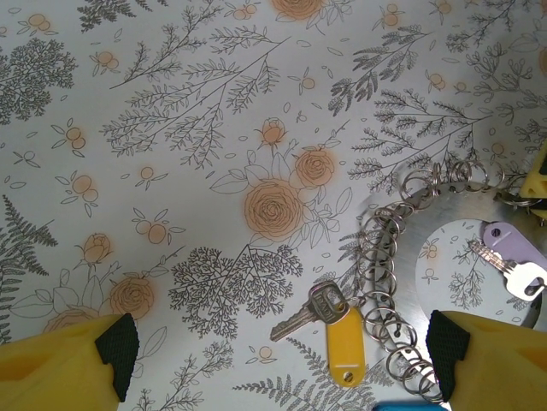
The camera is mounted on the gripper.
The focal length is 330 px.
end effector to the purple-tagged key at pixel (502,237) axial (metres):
0.128
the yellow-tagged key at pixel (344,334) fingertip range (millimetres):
130
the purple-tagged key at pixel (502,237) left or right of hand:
right
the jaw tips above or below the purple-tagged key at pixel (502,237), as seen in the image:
below
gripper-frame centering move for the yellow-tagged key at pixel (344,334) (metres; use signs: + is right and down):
[0.041, 0.091]
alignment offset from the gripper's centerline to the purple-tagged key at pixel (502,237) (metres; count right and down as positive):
[0.155, 0.048]
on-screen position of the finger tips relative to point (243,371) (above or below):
above
